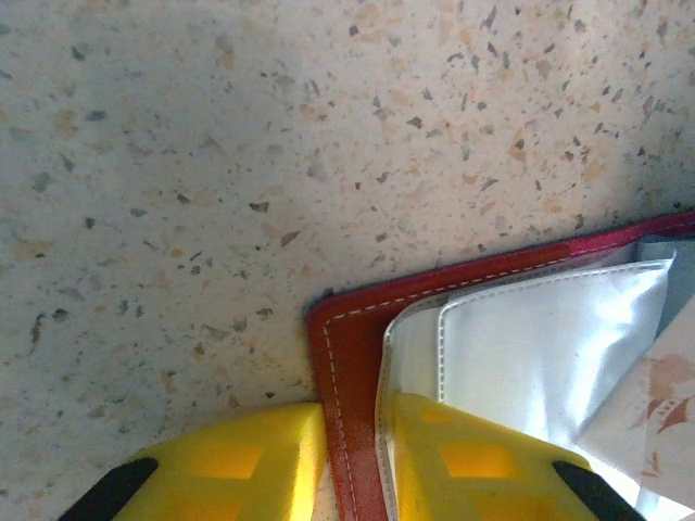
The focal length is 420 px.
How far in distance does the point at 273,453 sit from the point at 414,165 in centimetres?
5.4

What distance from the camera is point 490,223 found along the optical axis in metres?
0.087

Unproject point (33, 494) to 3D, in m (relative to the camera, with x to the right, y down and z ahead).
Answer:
(-0.057, 0.042, 0.076)

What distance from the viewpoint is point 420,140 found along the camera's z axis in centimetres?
7.6

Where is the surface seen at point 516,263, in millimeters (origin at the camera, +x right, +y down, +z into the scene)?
(36, 1, 89)

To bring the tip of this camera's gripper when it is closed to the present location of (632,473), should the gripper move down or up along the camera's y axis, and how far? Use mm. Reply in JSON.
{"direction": "down", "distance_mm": 18}

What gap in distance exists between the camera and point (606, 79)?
0.084 meters

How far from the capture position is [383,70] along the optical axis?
0.229 feet

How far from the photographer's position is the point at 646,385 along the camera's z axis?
101 mm

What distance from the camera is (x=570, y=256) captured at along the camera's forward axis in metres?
0.092

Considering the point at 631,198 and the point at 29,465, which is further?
the point at 631,198

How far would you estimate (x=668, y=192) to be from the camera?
9.9cm

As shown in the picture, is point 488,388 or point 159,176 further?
point 488,388

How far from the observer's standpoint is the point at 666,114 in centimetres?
9.1

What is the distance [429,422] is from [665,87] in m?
0.085

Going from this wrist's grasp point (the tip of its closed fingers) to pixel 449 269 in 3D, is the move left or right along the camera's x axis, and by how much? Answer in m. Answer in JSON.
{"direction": "right", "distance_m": 0.019}

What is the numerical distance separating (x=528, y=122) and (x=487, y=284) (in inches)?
1.30

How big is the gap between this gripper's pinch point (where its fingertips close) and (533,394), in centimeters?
4.2

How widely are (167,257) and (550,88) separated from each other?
7.7 centimetres

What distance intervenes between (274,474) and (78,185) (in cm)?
5.1

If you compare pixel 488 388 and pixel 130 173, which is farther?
pixel 488 388

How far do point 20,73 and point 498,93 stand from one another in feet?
0.246

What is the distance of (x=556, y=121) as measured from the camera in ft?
0.274

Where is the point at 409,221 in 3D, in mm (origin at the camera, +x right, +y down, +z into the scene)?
(12, -7, 81)

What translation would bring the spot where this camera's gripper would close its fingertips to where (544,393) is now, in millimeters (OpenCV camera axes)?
(45, -3, 6)
